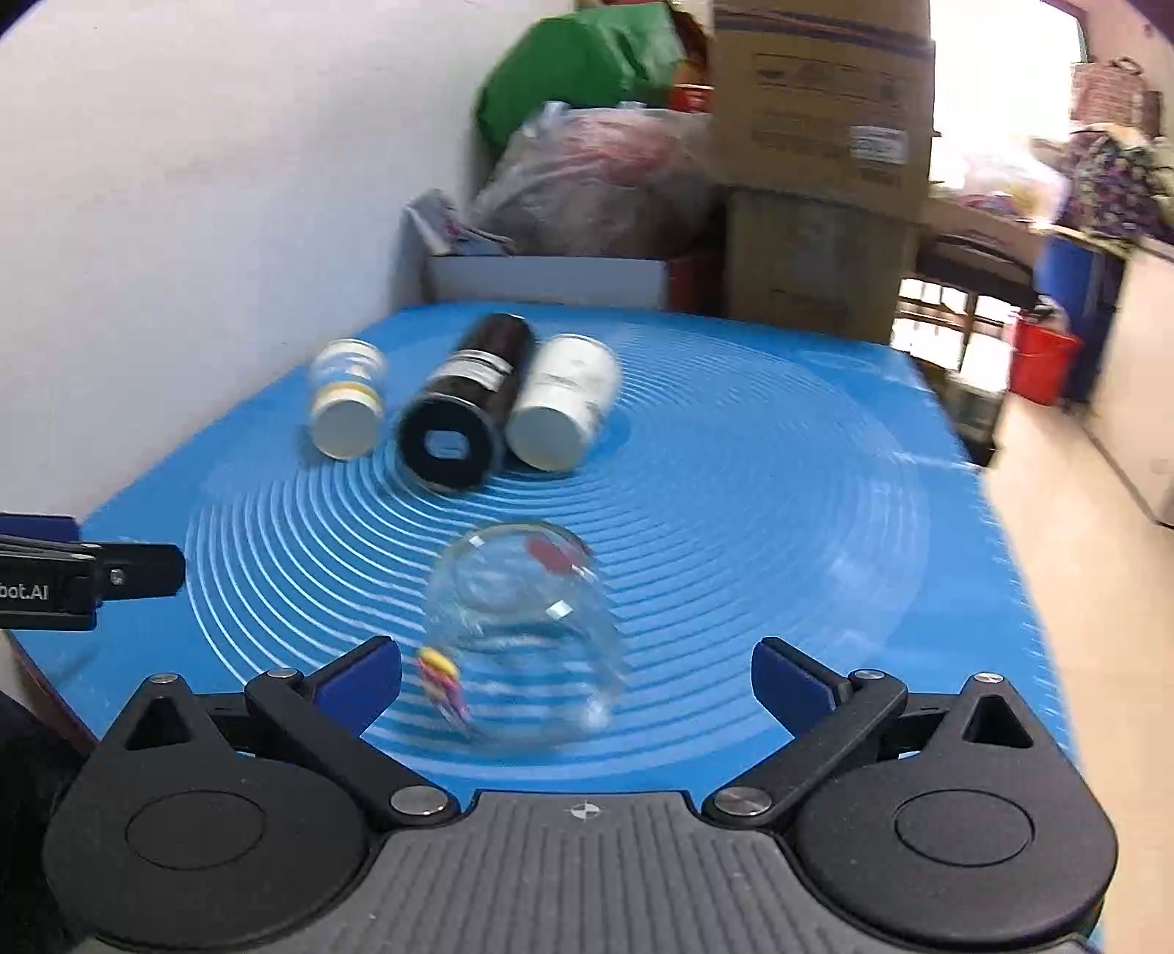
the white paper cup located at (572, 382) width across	54mm
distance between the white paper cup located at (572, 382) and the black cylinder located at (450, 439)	86mm
